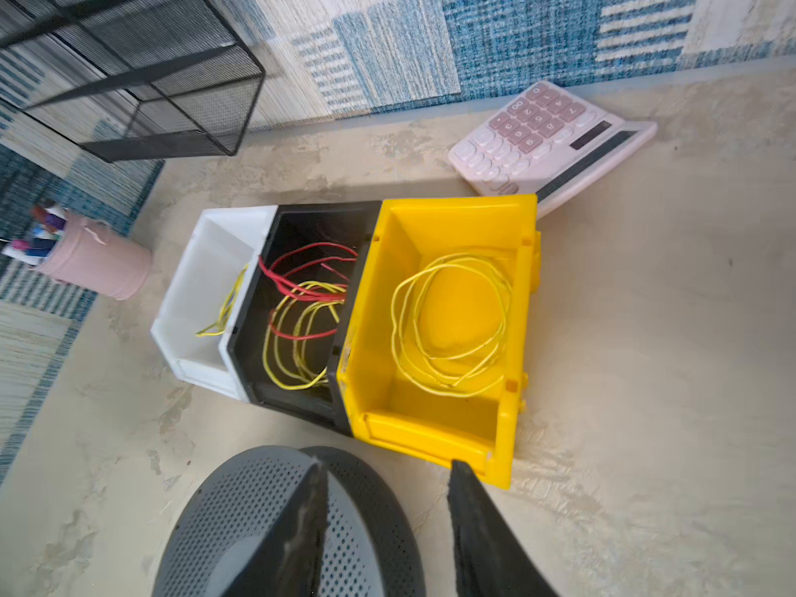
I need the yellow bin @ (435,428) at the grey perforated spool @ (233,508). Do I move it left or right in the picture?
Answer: Left.
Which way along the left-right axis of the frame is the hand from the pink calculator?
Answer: Left.
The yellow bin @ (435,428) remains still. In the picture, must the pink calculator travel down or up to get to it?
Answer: Down.
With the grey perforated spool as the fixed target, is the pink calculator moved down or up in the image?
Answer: Down.
